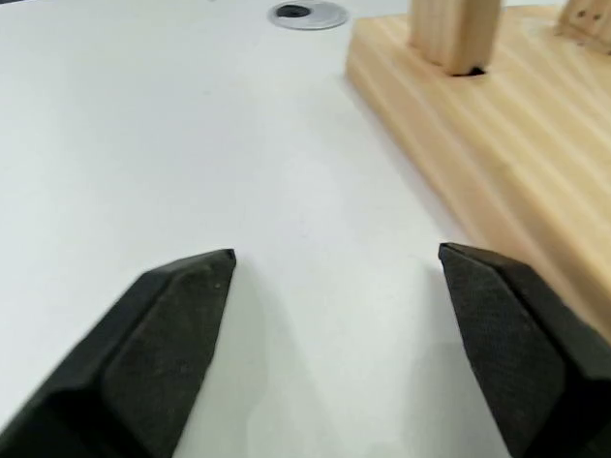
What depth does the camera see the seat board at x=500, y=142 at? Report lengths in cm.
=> 10.9 cm
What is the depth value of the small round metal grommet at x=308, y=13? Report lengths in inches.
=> 10.1 in
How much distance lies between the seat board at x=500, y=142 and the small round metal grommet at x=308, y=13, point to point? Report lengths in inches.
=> 8.7 in
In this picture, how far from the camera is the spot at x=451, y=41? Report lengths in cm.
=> 13.1 cm
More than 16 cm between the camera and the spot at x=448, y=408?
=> nope
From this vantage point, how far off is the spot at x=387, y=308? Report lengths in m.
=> 0.099 m
